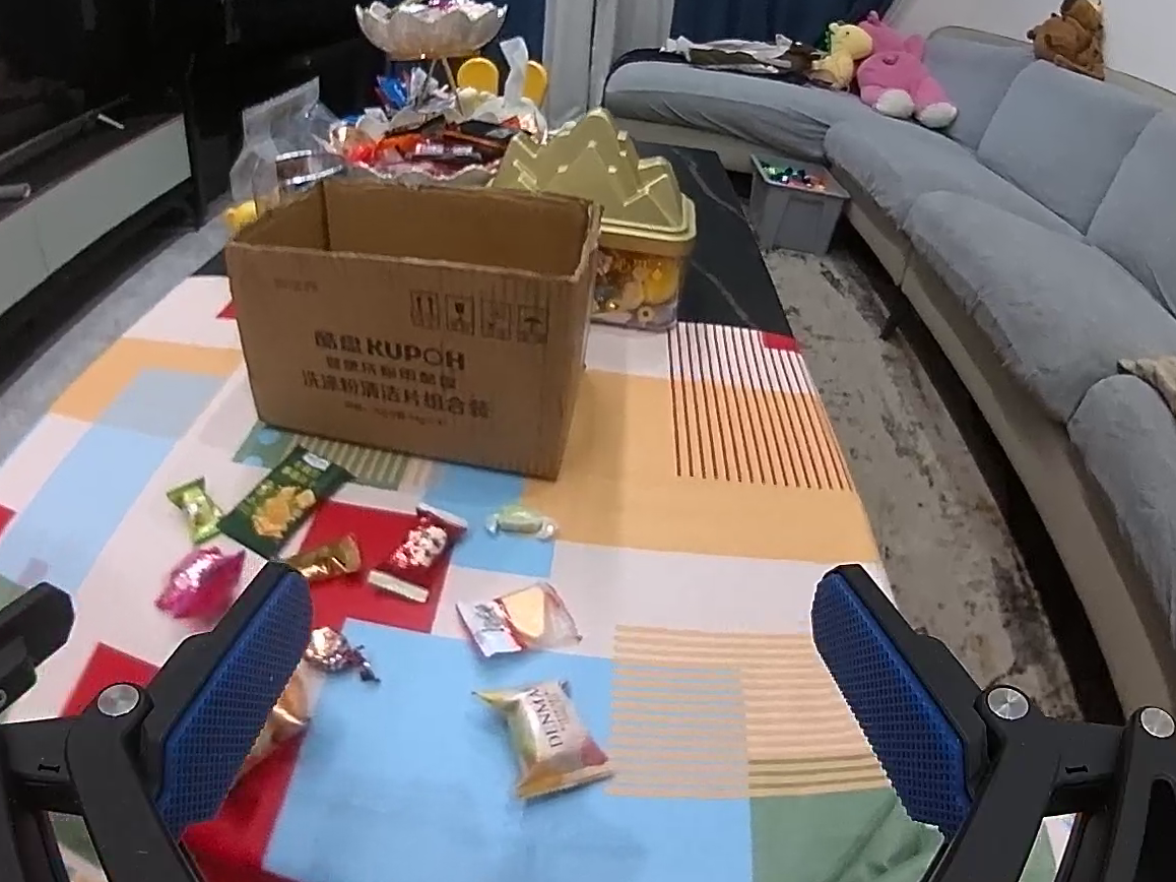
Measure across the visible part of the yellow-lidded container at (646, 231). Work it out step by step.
Physical size ~ 19.4 cm
Edge pixels: (551, 134), (677, 302)
Size in pixels = sqrt((677 - 551)**2 + (302 - 134)**2) = 210 px
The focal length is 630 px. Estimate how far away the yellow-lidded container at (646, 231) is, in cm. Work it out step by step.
Distance = focal length * physical size / size in pixels = 630 * 19.4 / 210 = 58.2 cm
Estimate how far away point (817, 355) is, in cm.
132.7
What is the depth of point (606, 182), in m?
0.530
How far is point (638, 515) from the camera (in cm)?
40.5
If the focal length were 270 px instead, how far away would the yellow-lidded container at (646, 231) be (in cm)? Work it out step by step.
Distance = focal length * physical size / size in pixels = 270 * 19.4 / 210 = 24.9 cm
